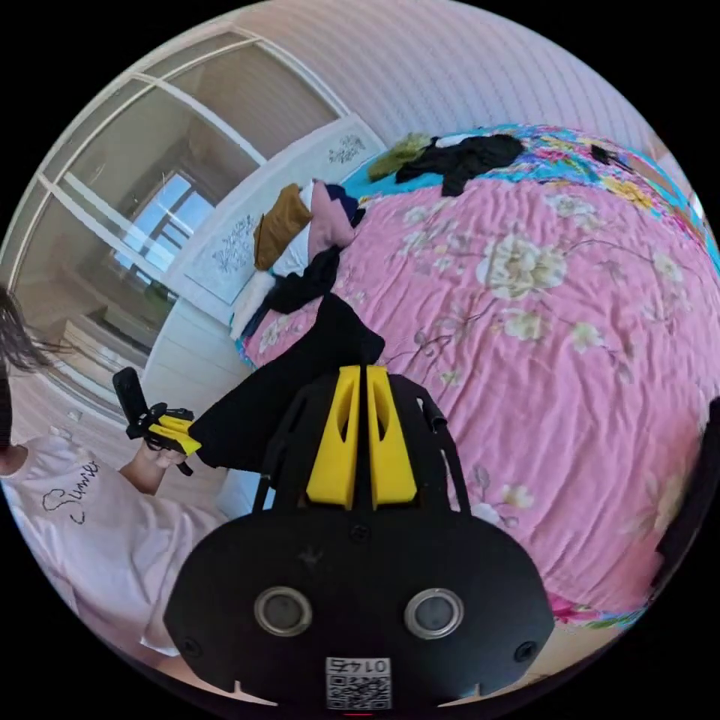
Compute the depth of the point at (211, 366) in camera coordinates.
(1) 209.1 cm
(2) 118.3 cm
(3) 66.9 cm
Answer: (2) 118.3 cm
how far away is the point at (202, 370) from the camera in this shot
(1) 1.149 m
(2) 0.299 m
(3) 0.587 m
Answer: (1) 1.149 m
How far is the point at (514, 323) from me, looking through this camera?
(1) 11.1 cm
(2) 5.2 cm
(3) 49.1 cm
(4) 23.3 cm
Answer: (4) 23.3 cm
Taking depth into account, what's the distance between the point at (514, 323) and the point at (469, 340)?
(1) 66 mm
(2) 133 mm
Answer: (1) 66 mm
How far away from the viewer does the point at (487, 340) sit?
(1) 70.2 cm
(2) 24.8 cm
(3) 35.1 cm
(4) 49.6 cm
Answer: (2) 24.8 cm
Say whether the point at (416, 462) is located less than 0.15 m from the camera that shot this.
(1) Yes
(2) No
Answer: (1) Yes
